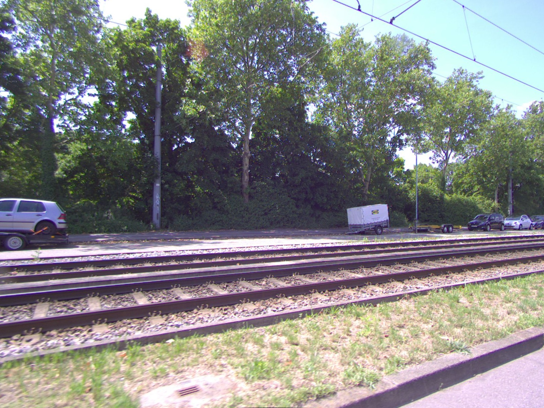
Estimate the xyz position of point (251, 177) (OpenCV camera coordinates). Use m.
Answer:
(-1.65, -2.06, 27.09)

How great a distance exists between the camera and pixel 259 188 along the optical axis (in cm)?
2507

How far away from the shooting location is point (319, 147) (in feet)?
102

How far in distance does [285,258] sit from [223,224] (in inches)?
561

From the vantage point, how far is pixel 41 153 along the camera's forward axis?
2185 centimetres

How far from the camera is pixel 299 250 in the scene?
11173 mm

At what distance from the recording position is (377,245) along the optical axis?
13.1 metres

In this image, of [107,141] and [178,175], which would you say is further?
[178,175]

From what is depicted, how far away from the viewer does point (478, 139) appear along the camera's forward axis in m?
42.1

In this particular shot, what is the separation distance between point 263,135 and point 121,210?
498 inches

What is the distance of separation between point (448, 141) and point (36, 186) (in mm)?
35032

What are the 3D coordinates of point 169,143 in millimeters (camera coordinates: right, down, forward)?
(-7761, -4382, 25405)

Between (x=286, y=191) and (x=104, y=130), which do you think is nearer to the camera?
(x=104, y=130)

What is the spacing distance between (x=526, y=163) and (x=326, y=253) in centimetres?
4823

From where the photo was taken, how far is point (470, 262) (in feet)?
28.1

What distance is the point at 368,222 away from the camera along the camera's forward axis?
22858mm

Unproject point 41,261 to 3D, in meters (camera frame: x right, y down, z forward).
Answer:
(-5.34, 1.27, 7.79)

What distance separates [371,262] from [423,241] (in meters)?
7.37

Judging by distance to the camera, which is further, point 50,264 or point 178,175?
point 178,175

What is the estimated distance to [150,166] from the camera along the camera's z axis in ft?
70.0

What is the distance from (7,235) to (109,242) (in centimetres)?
342

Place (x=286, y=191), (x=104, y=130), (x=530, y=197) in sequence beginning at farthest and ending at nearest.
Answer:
(x=530, y=197) → (x=286, y=191) → (x=104, y=130)

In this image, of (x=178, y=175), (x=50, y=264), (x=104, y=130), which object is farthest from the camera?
(x=178, y=175)
